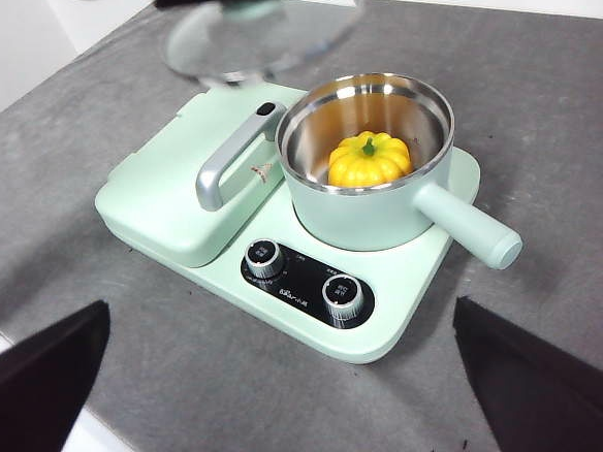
gripper aim correction toward the lid at (229, 43) (centimetres) ... 3.8 to the left, 5.7 up
left or right from the fingertips to the mint-green steamer pot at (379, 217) ... right
the mint-green steamer pot observed depth (centimetres) ... 39.0
